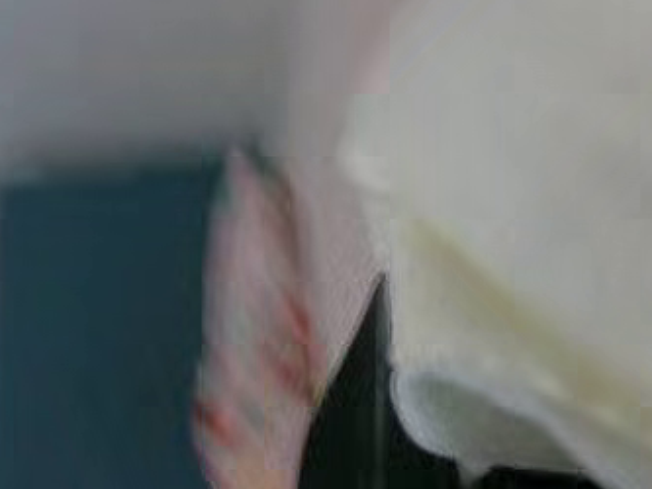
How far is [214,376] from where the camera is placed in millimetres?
953

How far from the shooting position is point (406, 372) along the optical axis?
0.070 metres

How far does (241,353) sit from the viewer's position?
92.2 centimetres

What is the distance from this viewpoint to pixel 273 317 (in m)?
0.896

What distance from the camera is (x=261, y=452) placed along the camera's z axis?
898 mm

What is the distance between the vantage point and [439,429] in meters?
0.069
